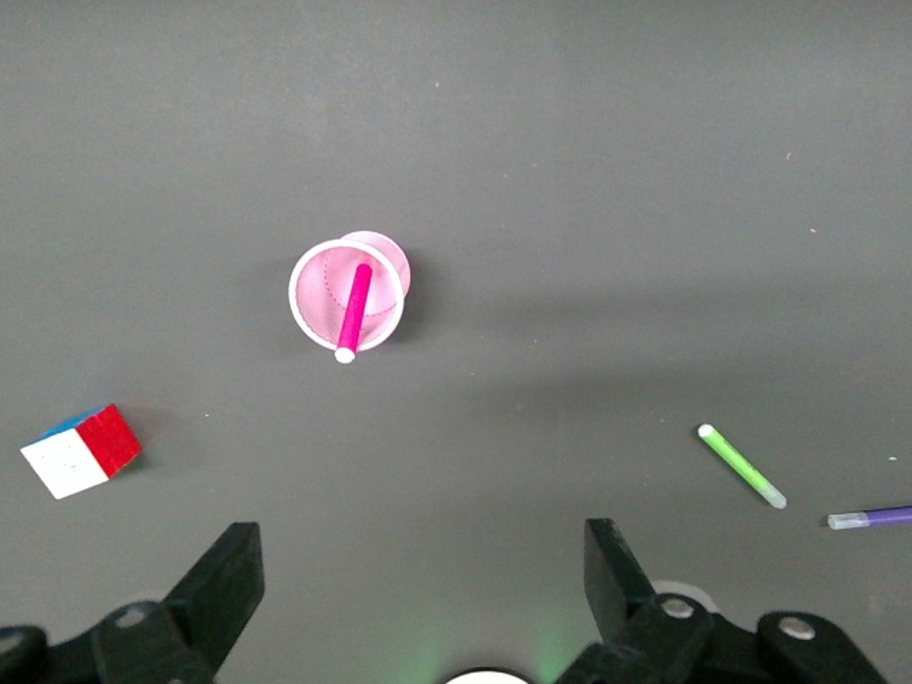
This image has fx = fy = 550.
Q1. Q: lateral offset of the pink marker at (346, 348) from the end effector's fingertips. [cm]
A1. left 7.7

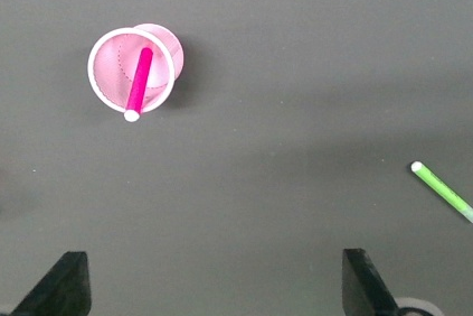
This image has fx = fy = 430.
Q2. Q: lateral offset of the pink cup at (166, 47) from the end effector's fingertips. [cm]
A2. left 7.1

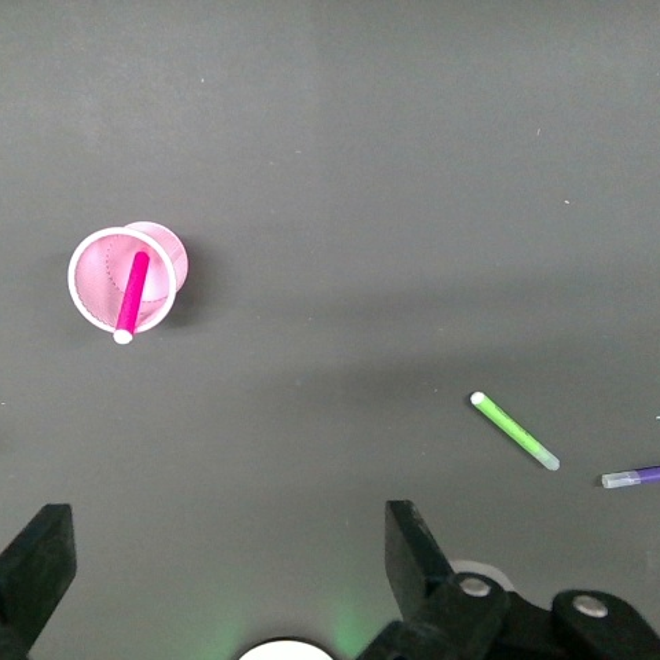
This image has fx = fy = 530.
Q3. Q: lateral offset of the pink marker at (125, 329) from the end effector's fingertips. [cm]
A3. left 10.4

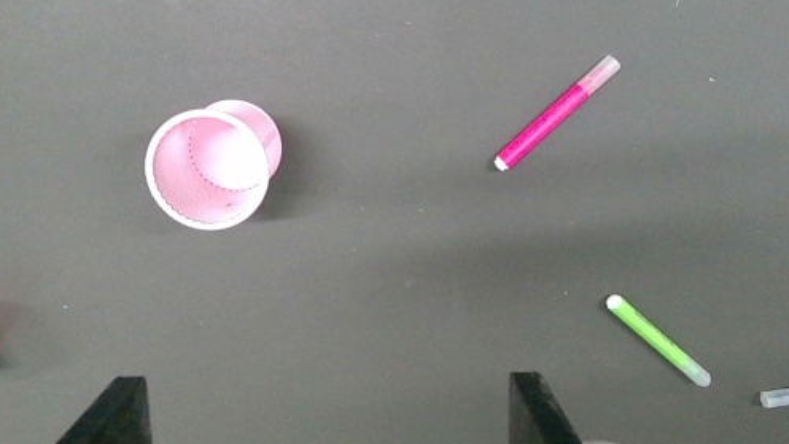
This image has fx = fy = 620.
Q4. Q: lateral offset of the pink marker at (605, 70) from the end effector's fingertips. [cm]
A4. right 21.0

